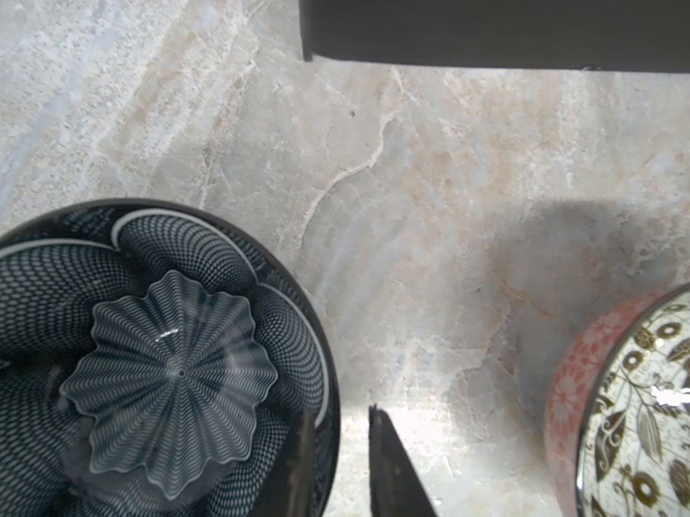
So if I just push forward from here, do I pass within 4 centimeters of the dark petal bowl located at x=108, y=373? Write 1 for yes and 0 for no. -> 0
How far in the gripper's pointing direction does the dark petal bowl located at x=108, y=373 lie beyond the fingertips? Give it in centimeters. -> around 3.2 centimeters
